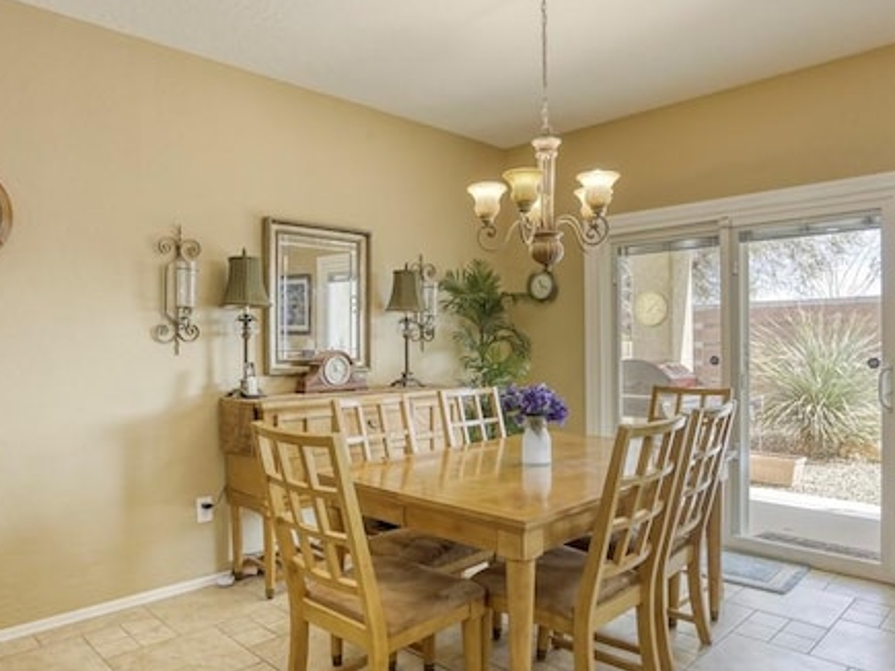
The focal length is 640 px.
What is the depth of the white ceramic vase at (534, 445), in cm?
260.5
